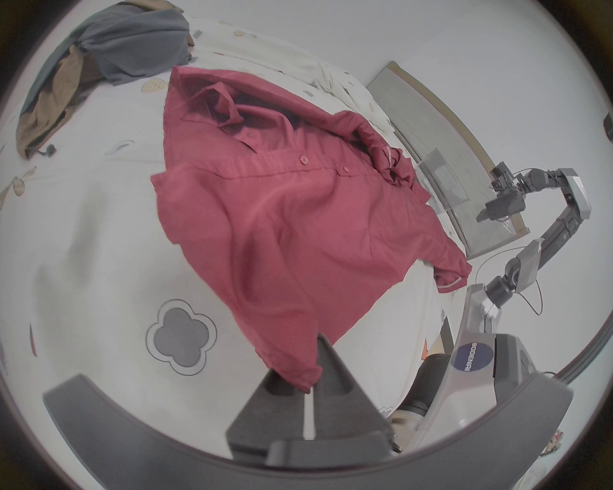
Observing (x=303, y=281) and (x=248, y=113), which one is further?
(x=248, y=113)

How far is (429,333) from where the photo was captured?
23.3 centimetres

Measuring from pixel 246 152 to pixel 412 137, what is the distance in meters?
1.214

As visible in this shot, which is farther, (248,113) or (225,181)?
(248,113)

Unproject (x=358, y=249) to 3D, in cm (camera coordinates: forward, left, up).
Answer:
(17.7, -5.8, -0.4)

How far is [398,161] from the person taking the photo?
0.313m

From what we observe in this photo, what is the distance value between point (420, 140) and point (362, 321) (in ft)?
3.979

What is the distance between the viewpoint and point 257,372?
98 mm

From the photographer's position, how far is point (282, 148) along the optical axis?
18.0 cm

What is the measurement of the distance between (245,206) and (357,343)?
6.51 inches

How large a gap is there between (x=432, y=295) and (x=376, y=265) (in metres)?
0.221

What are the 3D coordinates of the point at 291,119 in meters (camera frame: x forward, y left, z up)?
(0.209, 0.021, 0.188)

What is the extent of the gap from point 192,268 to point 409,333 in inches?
10.74

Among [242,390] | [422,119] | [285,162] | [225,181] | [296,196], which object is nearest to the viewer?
[242,390]

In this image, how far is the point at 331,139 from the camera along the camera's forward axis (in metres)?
0.274

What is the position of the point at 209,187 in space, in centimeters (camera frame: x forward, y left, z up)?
(11.0, 7.3, 4.4)

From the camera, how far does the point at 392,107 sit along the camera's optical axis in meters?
0.894

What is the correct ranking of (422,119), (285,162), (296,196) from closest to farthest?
(296,196) → (285,162) → (422,119)

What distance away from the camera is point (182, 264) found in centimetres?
10.0

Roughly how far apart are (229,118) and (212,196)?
4.64 inches

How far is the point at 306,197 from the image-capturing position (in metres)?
0.157

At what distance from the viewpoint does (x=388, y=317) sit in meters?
0.187
